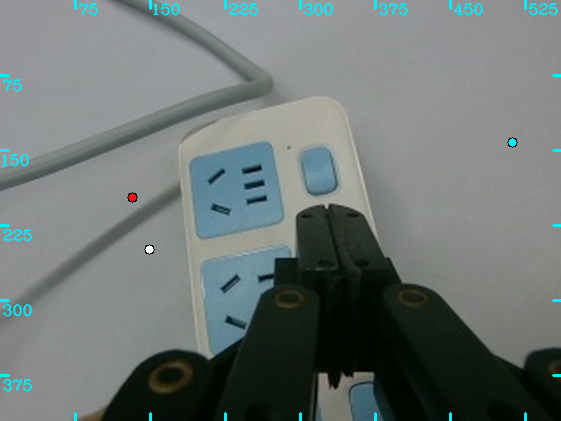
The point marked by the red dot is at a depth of 192 millimeters.
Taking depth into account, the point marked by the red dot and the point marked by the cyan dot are 180 millimeters apart.
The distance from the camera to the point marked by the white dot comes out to 183 millimeters.
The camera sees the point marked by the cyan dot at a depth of 164 millimeters.
